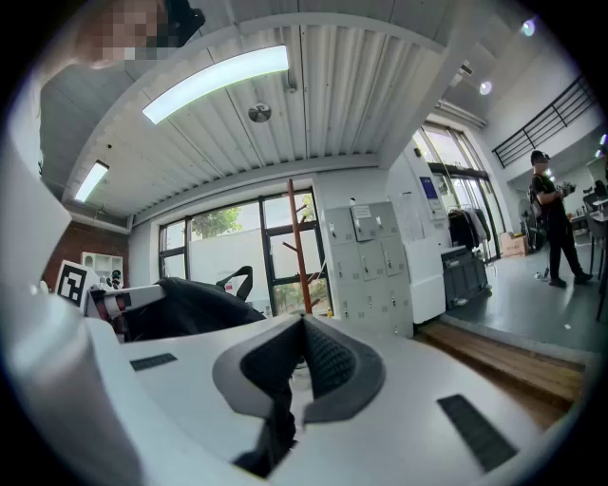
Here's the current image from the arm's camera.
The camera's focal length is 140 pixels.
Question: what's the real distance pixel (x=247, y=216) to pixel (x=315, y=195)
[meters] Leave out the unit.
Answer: 1.3

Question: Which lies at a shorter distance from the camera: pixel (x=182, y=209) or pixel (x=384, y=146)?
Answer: pixel (x=384, y=146)

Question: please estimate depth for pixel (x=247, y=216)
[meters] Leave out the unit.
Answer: 2.5

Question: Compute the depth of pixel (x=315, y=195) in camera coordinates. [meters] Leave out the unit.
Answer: 2.2

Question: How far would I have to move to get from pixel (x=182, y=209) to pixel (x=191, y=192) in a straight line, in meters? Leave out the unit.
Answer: 0.4

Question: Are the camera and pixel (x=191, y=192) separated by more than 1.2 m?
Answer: yes

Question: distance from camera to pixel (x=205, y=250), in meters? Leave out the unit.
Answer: 2.4

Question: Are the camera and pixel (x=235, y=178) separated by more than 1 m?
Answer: yes

